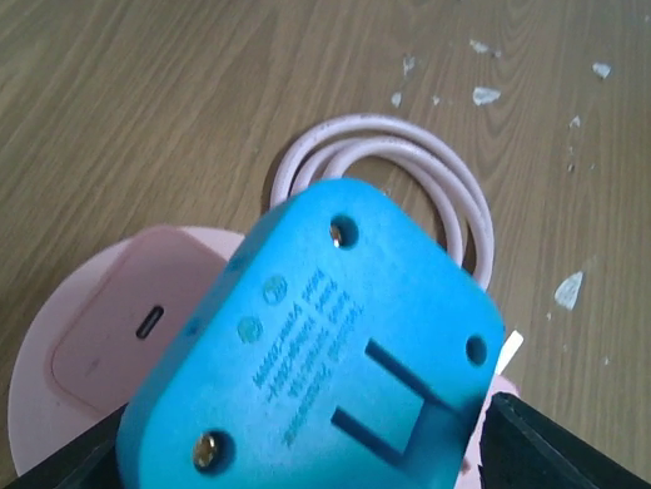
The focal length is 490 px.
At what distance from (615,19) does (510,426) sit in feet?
1.294

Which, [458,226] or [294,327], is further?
[458,226]

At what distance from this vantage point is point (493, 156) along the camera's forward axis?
26.8 centimetres

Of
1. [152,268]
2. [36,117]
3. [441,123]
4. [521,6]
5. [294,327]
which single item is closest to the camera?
[294,327]

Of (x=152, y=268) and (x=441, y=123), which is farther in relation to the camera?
(x=441, y=123)

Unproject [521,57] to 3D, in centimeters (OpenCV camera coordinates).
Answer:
(12.2, -11.6, 30.6)

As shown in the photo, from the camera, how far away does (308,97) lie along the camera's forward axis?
9.02 inches

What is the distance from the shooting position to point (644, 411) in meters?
0.256

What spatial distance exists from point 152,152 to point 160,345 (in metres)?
0.109

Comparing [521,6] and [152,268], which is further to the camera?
[521,6]

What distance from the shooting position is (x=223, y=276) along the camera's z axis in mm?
80

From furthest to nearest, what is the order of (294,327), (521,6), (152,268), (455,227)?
(521,6), (455,227), (152,268), (294,327)

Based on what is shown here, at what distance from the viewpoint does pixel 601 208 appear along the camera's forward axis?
29.3 centimetres

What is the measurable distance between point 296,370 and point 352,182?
0.034 meters

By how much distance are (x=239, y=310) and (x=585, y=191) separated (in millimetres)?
279

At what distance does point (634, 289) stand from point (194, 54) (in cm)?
26.8

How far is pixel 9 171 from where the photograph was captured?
167 millimetres

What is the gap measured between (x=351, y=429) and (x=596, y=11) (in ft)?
1.306

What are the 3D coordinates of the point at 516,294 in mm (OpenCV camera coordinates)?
(95, 25, 244)

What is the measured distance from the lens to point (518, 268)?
9.85 inches

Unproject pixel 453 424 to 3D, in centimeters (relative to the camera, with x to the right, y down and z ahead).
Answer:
(2.3, 3.2, 8.7)

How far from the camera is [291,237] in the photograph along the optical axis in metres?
0.078

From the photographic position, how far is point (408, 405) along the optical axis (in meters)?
0.083
